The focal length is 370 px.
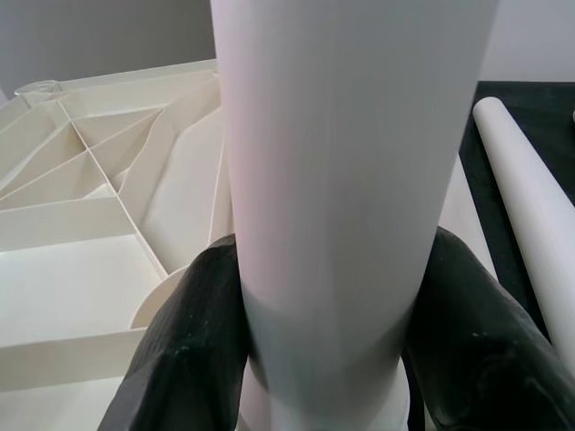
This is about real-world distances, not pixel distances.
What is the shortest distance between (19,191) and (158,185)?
10.4 cm

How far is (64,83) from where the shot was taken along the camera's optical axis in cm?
43.0

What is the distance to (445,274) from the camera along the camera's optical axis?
6.3cm

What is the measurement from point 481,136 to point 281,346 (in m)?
0.304

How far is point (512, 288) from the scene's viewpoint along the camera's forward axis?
19.2 cm

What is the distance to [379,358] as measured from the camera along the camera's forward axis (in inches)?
2.76

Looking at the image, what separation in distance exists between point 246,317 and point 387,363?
3.0cm

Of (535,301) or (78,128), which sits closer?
(535,301)

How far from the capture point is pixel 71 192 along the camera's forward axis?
11.24 inches

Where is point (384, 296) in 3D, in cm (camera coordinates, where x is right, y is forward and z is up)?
(1.6, 6.0, -1.3)

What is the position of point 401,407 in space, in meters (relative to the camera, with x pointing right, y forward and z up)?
(0.028, 0.089, -0.047)

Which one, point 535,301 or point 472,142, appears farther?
point 472,142

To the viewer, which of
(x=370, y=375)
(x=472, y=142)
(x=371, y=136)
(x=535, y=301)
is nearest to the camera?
(x=371, y=136)

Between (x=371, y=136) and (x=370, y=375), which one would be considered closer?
(x=371, y=136)

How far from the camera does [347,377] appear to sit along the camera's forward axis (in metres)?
0.070

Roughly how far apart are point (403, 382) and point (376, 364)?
0.023 metres

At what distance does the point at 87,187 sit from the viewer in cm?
29.4

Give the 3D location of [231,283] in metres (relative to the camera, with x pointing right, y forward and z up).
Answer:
(-0.010, 0.066, -0.012)

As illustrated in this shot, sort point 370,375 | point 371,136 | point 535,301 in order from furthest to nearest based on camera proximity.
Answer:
point 535,301
point 370,375
point 371,136

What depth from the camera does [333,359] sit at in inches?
2.63

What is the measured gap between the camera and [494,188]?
261mm

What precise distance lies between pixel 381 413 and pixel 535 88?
457 millimetres

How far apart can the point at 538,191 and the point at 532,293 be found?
0.205 ft
